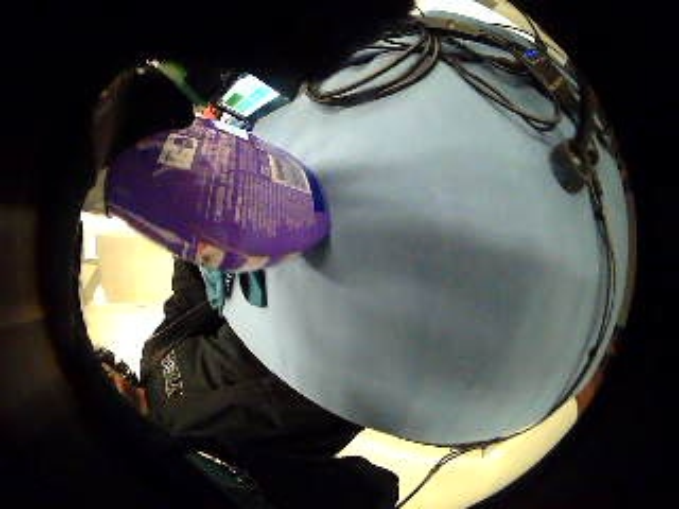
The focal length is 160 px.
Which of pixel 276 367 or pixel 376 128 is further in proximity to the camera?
pixel 276 367

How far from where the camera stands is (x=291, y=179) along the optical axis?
0.097 metres

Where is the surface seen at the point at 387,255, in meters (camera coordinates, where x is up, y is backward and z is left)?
(-0.007, -0.106, -0.029)

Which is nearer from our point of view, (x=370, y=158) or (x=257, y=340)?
(x=370, y=158)

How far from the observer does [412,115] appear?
0.302ft

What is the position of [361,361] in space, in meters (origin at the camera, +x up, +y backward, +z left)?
(-0.097, -0.114, -0.014)

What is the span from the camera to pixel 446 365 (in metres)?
0.080

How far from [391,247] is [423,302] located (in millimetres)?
42

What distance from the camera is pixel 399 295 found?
10.1 centimetres

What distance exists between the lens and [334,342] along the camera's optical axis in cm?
12.9

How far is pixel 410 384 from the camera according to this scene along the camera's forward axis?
91 mm

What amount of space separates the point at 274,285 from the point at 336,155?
15.0 cm

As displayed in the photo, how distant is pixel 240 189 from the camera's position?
0.068m

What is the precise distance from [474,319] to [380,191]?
10.5cm

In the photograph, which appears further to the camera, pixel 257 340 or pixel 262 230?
pixel 257 340

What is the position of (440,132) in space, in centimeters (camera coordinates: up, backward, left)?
(7.7, -8.4, -6.6)

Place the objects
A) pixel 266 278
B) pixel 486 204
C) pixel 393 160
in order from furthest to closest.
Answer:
pixel 266 278 → pixel 393 160 → pixel 486 204

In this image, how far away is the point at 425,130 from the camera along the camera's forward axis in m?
0.089

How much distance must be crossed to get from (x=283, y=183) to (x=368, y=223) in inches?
2.48

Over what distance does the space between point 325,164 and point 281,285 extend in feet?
0.432

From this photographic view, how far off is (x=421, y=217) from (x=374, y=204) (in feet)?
0.110

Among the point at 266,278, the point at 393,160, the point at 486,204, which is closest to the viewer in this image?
the point at 486,204

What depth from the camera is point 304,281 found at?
14.7cm
